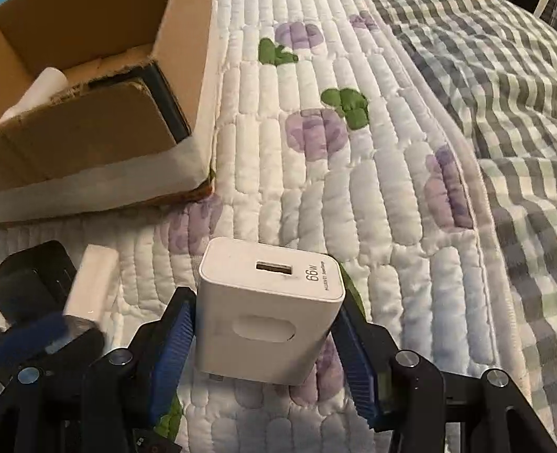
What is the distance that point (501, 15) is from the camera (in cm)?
21.8

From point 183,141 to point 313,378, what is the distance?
125mm

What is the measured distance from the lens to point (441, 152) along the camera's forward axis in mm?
136

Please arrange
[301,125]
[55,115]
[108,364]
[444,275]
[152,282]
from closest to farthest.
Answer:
1. [108,364]
2. [55,115]
3. [444,275]
4. [152,282]
5. [301,125]

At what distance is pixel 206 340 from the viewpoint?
0.360ft

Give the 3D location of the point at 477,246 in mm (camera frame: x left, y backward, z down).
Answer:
(-85, -120, 10)

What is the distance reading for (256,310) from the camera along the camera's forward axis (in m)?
0.102

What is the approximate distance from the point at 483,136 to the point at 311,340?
160 mm

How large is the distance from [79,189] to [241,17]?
233 millimetres

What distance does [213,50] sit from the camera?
200 mm

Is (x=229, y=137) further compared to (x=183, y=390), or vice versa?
(x=229, y=137)

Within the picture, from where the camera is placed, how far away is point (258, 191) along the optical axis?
19.1 cm

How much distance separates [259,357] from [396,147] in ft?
0.401

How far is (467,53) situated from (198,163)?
223 millimetres

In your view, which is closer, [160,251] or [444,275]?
[444,275]

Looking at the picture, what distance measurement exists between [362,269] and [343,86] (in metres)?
0.144

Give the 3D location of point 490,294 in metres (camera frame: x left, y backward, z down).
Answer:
(-0.085, -0.108, 0.028)

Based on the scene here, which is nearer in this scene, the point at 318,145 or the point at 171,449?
the point at 171,449

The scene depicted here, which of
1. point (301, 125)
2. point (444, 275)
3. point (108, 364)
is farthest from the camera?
point (301, 125)

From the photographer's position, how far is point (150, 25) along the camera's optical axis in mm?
237

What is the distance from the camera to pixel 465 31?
223 mm

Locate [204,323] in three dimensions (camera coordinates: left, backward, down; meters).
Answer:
(0.025, -0.106, 0.034)

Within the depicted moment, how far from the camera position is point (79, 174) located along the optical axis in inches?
5.47
